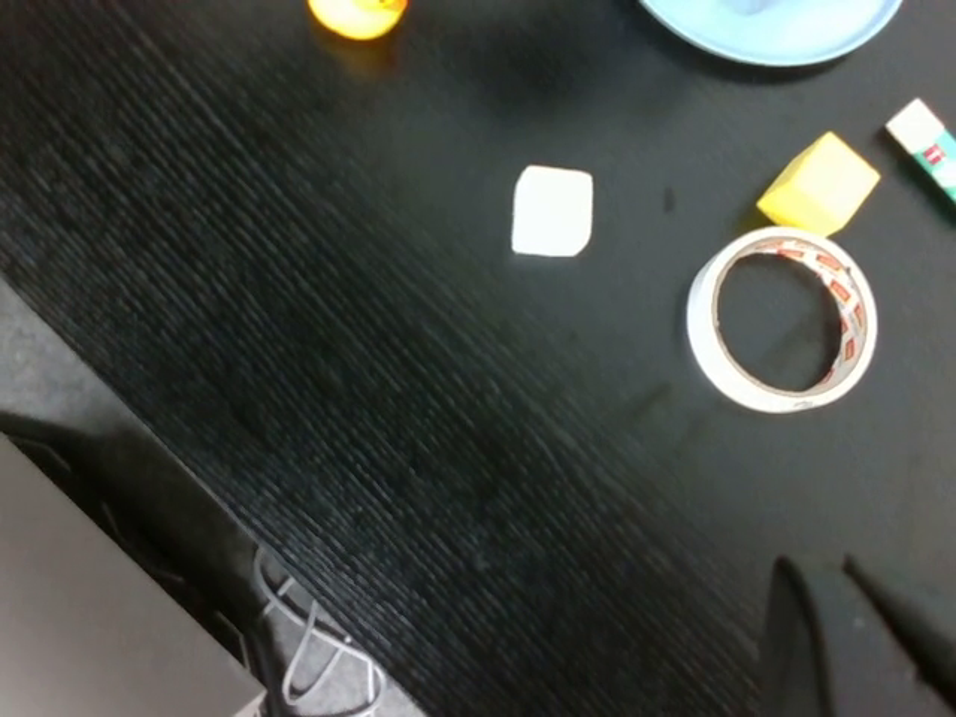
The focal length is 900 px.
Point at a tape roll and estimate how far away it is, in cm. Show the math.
Position in the image: (781, 317)
Endpoints: (687, 320), (876, 320)
Size in pixels = 876 − 687 = 189 px
Physical size ≈ 9.5 cm
Depth = focal length × physical size ÷ size in pixels = 900 × 9.5 ÷ 189 = 45.2 cm
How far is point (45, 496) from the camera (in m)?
0.956
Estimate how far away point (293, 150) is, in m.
0.436
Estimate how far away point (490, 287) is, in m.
0.444
